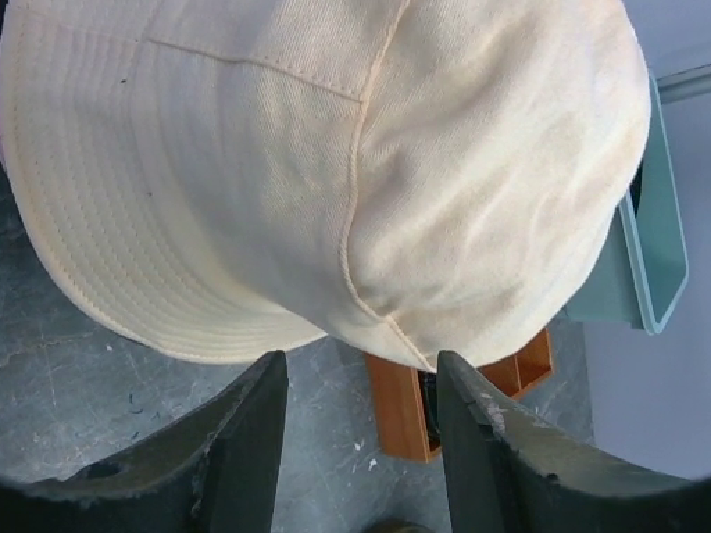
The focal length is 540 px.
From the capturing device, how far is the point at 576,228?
0.601 feet

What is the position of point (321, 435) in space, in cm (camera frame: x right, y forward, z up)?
(-2.6, 41.8, -13.2)

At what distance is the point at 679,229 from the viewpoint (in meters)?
0.682

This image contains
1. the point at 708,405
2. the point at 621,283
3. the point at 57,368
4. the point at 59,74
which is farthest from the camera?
the point at 708,405

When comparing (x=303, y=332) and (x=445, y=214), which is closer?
(x=445, y=214)

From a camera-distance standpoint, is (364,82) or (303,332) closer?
(364,82)

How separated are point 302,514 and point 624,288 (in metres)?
0.387

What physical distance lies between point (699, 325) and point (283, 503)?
66.3cm

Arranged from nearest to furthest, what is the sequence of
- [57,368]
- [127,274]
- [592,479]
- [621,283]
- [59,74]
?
[592,479] → [59,74] → [127,274] → [57,368] → [621,283]

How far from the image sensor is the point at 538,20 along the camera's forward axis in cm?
14.1

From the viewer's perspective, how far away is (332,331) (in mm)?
179

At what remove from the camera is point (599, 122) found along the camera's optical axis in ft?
0.552

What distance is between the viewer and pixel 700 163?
2.446ft

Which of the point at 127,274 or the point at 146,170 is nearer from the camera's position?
the point at 146,170

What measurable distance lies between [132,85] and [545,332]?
0.542 metres

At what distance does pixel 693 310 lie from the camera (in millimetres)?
759

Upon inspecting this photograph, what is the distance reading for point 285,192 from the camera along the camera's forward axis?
0.491 ft

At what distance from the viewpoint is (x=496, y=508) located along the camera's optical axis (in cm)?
7.7

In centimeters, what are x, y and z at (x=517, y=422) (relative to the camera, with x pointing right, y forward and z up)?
(2.8, 9.2, -2.7)

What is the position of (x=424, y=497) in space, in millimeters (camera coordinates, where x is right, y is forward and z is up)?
(65, 503, -219)

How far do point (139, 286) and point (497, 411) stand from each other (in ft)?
0.545

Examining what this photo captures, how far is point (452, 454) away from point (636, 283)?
51.0cm

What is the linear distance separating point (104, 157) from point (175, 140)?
0.039m
